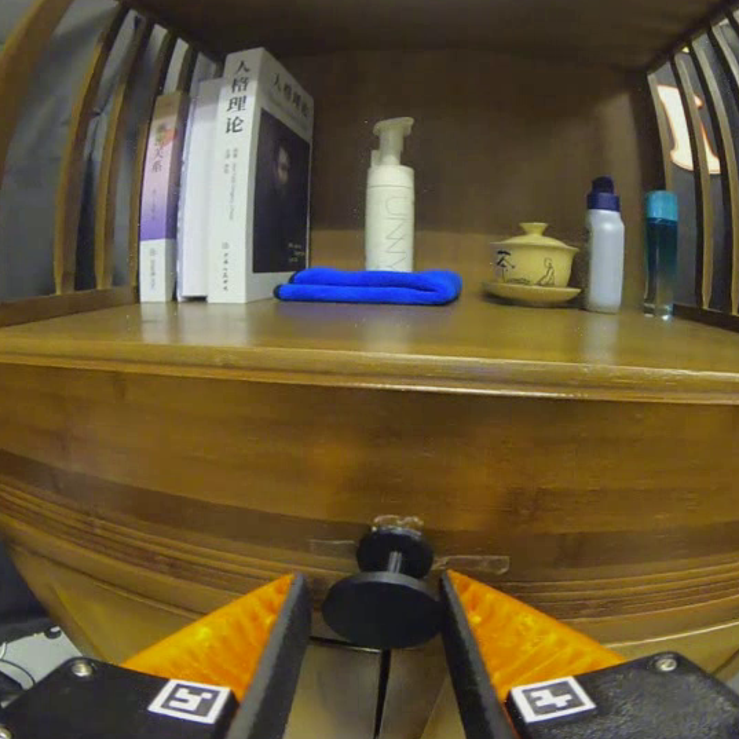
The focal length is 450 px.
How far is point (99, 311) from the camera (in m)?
0.301
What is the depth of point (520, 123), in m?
0.412
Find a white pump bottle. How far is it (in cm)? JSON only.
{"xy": [391, 179], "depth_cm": 35.6}
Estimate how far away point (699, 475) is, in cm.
13.0
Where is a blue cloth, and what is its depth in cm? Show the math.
Position in the image: (318, 285)
Edge pixels: (285, 284), (460, 288)
Size in pixels = √((460 - 285)² + (288 - 284)²) = 175 px
Physical size ≈ 14.0 cm
Depth = focal length × physical size / size in pixels = 450 × 14.0 / 175 = 36.0 cm
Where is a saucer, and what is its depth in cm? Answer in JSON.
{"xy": [531, 296], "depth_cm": 35.4}
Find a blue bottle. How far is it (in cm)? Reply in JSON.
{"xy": [661, 200], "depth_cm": 32.9}
